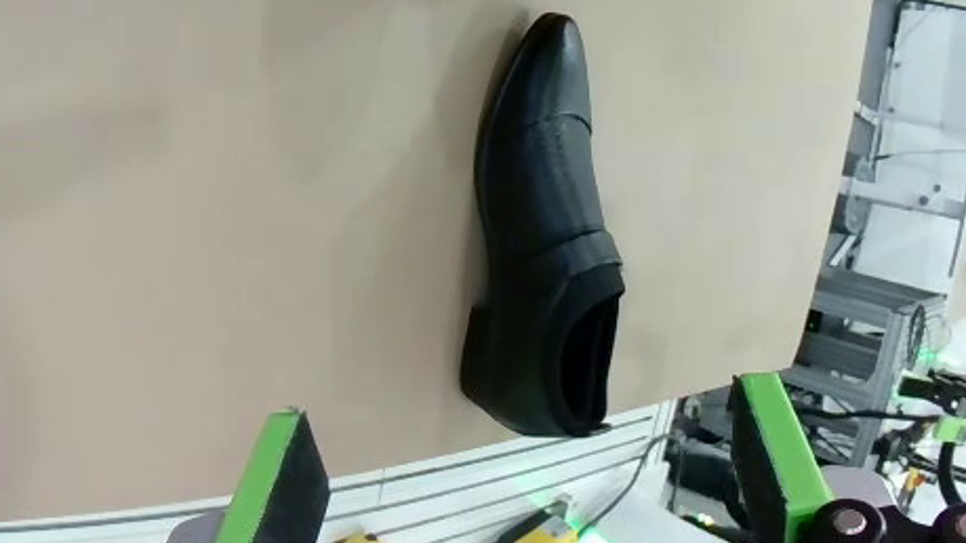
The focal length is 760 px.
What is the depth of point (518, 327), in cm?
46.7
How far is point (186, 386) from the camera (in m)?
0.365
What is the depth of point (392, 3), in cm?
41.2
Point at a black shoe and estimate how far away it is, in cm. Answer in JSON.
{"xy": [541, 333], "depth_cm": 45.0}
